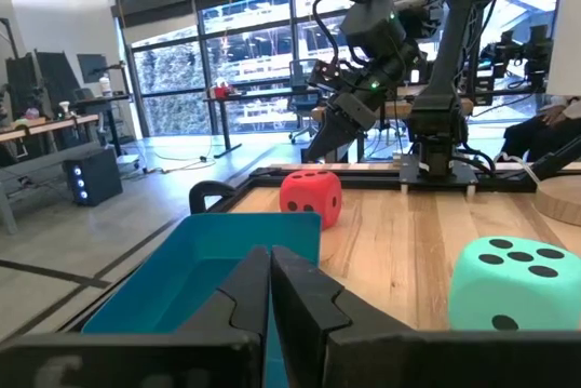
<question>Advance the TCP 0.2 metres along its approach direction: would it remain short of the turquoise die at (x=516, y=281)? (yes/no)</question>
<answer>no</answer>
<question>Would you say the red die at (x=310, y=188) is less than 0.8 metres from the gripper's fingertips? (yes/no)</question>
<answer>yes</answer>
<question>To line the hand up with the turquoise die at (x=516, y=281), how far left or right, and how far up or down? Reply in plain English.</question>
<answer>Shift 0.197 metres to the right and 0.092 metres down.</answer>
